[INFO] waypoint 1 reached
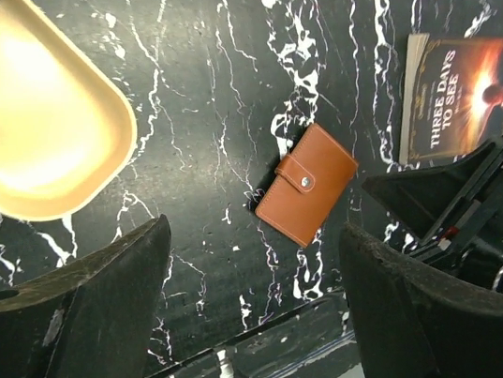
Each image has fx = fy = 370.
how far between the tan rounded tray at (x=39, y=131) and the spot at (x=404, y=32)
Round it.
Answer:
approx. 36 centimetres
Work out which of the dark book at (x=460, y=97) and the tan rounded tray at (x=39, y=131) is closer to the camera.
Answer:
the tan rounded tray
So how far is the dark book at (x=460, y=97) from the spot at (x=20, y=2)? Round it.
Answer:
approx. 46 centimetres
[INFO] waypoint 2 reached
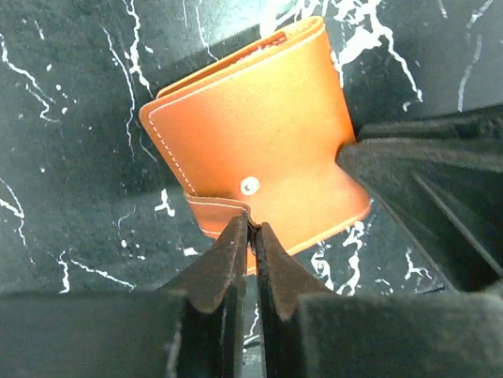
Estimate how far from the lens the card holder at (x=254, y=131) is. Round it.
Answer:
approx. 15 centimetres
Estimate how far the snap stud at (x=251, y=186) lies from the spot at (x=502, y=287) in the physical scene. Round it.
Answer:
approx. 10 centimetres
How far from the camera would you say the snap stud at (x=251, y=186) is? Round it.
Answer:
approx. 16 centimetres
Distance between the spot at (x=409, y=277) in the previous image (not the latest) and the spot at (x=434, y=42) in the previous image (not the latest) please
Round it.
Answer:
approx. 38 centimetres
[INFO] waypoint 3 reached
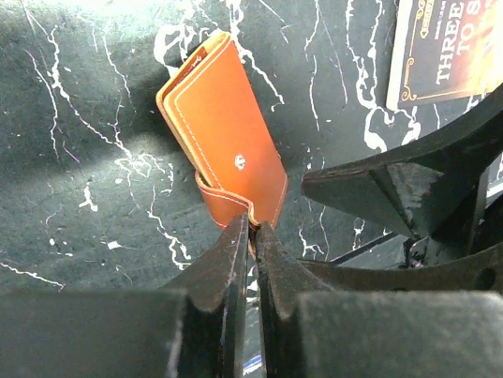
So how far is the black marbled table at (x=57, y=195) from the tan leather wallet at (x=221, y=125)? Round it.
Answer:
approx. 10 centimetres
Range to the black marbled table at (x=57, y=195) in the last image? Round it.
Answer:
approx. 20 centimetres
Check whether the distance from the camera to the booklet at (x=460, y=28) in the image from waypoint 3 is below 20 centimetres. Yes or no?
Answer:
no
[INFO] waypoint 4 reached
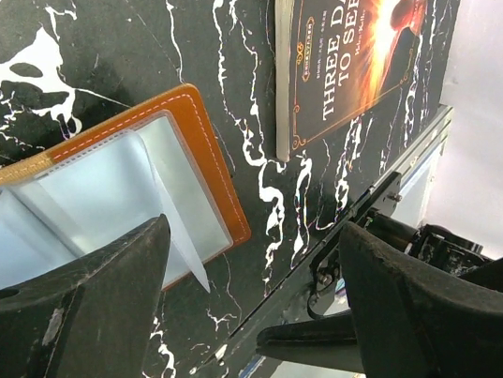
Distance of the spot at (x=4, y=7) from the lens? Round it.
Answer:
approx. 11 centimetres
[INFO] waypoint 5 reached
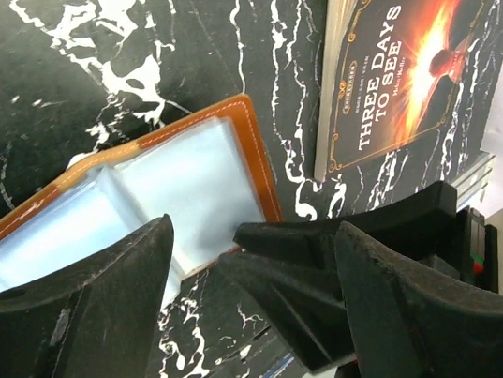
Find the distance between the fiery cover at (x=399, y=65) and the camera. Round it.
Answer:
approx. 29 centimetres
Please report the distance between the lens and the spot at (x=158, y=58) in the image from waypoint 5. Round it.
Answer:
approx. 18 centimetres
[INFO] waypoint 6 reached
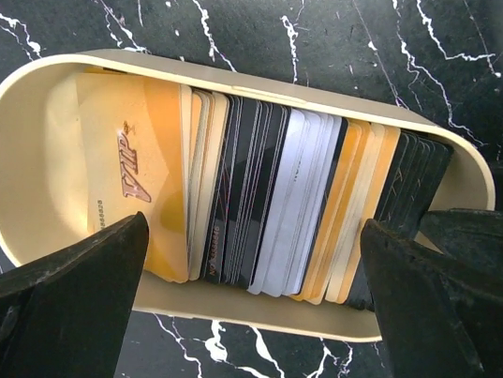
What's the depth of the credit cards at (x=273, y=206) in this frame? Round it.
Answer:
approx. 15 centimetres
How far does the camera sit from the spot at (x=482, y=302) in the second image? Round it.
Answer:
approx. 3 centimetres
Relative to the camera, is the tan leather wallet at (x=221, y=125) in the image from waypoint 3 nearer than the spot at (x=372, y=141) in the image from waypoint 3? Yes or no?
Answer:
yes
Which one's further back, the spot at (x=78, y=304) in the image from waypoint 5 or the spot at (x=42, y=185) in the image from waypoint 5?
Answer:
the spot at (x=42, y=185) in the image from waypoint 5
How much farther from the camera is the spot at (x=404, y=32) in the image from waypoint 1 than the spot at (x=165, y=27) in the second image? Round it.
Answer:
26 centimetres
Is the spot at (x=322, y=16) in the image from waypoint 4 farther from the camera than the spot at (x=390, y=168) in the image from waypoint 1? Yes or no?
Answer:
no
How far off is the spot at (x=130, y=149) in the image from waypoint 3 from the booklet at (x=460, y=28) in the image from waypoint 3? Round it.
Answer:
approx. 26 centimetres
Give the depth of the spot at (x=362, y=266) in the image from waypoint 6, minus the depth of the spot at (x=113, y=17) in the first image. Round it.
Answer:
-9 centimetres
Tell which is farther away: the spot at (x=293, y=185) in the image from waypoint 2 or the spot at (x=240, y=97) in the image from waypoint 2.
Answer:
the spot at (x=293, y=185) in the image from waypoint 2
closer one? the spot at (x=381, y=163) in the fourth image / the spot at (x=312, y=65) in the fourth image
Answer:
the spot at (x=312, y=65) in the fourth image
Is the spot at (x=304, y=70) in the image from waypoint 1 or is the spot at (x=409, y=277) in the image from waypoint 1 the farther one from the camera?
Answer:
the spot at (x=304, y=70) in the image from waypoint 1
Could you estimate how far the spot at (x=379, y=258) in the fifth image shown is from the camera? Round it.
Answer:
approx. 10 centimetres
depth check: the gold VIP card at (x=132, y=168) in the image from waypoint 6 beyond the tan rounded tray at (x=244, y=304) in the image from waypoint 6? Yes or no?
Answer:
no
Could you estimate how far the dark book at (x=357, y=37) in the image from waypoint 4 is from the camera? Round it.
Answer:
approx. 26 centimetres
